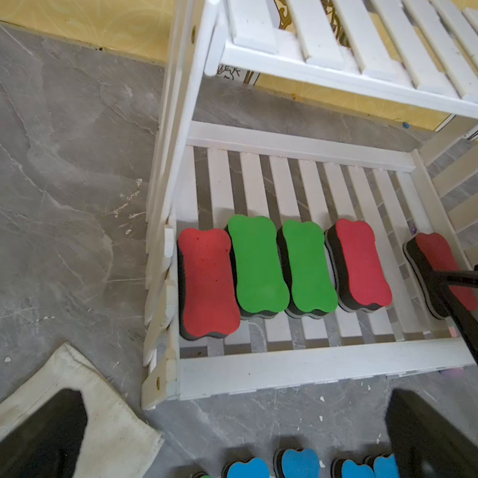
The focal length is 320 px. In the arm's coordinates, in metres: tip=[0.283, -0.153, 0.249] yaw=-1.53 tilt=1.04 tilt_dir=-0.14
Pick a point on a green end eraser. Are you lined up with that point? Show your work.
Green end eraser: pixel (262, 292)
Where the gripper would land if it went straight down: (150, 424)
Offset right in the image ≈ 0.051 m
Offset up in the image ≈ 0.071 m
Image right, in the arm's axes = (cos(yaw), sin(yaw)) = (cos(-1.53), sin(-1.53)) = (0.041, -0.999)
Image up, in the arm's axes = (-sin(yaw), cos(yaw)) = (0.999, 0.041)
Move = offset right × image right + offset up × image up = 0.051 × (0.041, -0.999) + 0.071 × (0.999, 0.041) = (0.073, -0.048) m
Goal = tip + move = (0.283, -0.153) + (0.073, -0.048) = (0.356, -0.201) m
Length of the move = √(0.073² + (-0.048)²) = 0.087 m
Lined up (within 0.02 m)? 0.087 ≥ 0.02, so no
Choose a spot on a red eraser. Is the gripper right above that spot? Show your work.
Red eraser: pixel (211, 315)
Where the gripper would land if it went straight down: (150, 424)
Offset right in the image ≈ 0.015 m
Offset up in the image ≈ 0.053 m
Image right, in the arm's axes = (cos(yaw), sin(yaw)) = (cos(-1.53), sin(-1.53)) = (0.041, -0.999)
Image up, in the arm's axes = (-sin(yaw), cos(yaw)) = (0.999, 0.041)
Move = offset right × image right + offset up × image up = 0.015 × (0.041, -0.999) + 0.053 × (0.999, 0.041) = (0.054, -0.013) m
Goal = tip + move = (0.283, -0.153) + (0.054, -0.013) = (0.337, -0.166) m
Length of the move = √(0.054² + (-0.013)²) = 0.056 m
Lined up (within 0.02 m)? 0.056 ≥ 0.02, so no
